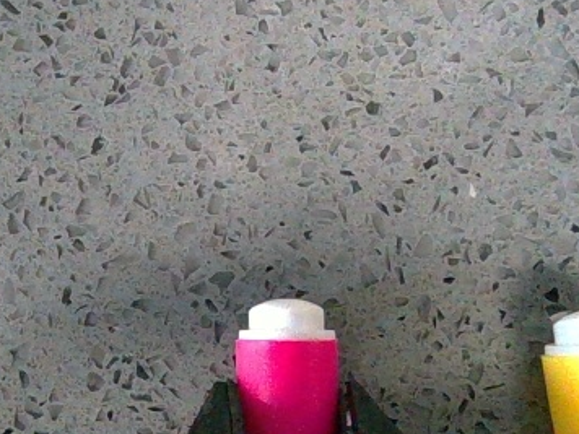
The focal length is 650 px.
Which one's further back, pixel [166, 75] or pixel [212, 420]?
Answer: pixel [166, 75]
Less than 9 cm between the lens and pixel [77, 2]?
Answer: no
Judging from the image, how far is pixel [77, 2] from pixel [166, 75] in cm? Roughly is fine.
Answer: ~2 cm
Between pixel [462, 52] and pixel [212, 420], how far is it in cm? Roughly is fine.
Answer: ~7 cm
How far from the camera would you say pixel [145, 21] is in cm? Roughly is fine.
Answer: ~11 cm
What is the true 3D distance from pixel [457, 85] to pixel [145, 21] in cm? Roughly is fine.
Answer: ~5 cm
